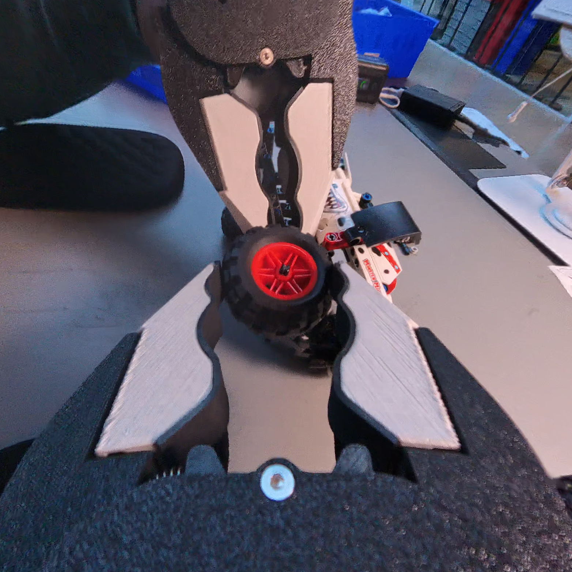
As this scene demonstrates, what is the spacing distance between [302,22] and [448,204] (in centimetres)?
31.9

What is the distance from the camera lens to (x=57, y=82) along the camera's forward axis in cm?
22.2

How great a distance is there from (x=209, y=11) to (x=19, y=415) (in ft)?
0.73

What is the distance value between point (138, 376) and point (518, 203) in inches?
19.58

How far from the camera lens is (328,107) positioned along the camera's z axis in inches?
5.98

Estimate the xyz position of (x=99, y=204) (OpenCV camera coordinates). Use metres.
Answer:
(-0.170, -0.074, 0.267)

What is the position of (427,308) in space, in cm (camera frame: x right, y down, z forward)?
(12.6, 2.0, 26.4)

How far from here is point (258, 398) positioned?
0.19 meters

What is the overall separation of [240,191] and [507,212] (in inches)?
15.15

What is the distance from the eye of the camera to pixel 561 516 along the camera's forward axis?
0.05m

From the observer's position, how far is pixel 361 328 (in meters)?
0.09

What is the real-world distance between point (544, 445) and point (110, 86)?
0.63 meters

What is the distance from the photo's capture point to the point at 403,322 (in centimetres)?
9.5

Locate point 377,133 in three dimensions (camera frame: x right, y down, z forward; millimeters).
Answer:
(145, -242, 480)

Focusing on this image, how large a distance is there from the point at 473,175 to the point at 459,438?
0.48 meters

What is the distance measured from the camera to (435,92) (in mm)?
568

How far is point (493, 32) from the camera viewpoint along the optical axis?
3904 millimetres

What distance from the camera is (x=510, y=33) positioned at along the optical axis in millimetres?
3787
